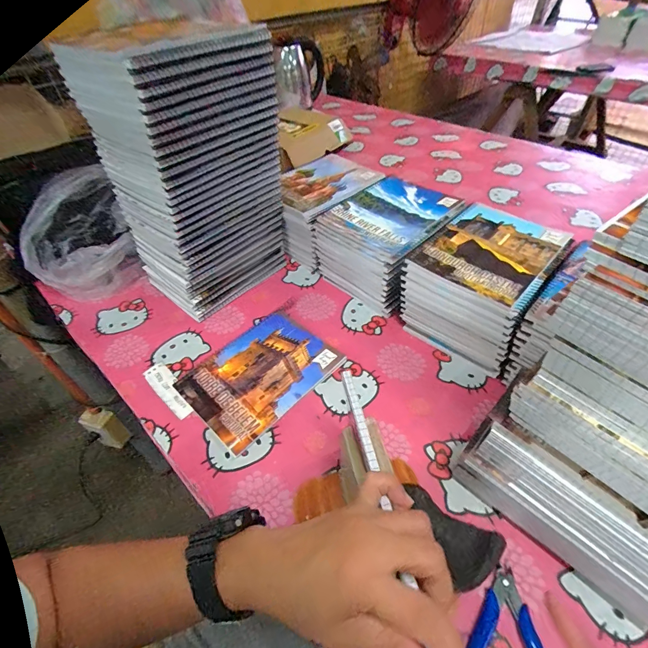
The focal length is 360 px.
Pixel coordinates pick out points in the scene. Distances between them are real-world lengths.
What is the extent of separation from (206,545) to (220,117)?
44.2cm

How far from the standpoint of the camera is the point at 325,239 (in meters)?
0.563

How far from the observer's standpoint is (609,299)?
0.631 ft

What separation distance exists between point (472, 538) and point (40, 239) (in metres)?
0.814

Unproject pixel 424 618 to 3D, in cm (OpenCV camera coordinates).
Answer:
(5.0, 14.8, 17.8)

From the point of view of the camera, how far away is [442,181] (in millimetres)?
877

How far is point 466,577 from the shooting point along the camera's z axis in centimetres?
31.6

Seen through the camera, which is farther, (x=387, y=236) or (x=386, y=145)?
(x=386, y=145)

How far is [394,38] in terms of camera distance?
1.712m

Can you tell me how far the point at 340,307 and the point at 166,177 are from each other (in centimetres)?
30.7

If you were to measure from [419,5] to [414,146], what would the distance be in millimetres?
970

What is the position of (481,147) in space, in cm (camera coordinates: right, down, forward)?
(45.2, -50.7, 102.0)

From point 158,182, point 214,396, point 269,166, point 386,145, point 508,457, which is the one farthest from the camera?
point 386,145

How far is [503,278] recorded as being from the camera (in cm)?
44.2

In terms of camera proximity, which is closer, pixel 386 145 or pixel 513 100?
pixel 386 145

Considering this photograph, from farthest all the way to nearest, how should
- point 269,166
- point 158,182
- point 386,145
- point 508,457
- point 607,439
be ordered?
point 386,145
point 269,166
point 158,182
point 508,457
point 607,439

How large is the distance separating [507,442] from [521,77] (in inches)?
79.09

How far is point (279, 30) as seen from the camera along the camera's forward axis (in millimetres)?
1209

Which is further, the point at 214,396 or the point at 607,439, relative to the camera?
the point at 214,396

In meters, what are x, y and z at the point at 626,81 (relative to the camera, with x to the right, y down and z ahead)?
(1.262, -1.011, 1.482)

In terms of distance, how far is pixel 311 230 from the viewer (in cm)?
58.1

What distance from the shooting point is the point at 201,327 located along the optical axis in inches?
22.37

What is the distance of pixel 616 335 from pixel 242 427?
15.00 inches
